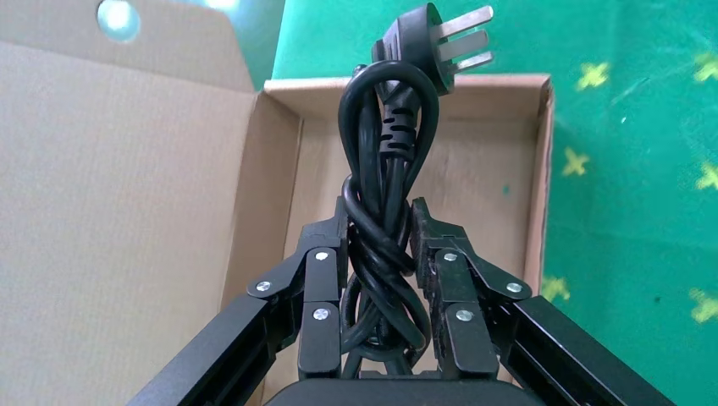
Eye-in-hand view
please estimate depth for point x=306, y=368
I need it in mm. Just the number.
80

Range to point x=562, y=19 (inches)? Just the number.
9.4

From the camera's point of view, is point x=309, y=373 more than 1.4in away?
Yes.

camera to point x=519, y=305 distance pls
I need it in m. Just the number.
0.100

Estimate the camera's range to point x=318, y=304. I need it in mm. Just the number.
96

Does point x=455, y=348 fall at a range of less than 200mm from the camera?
Yes.

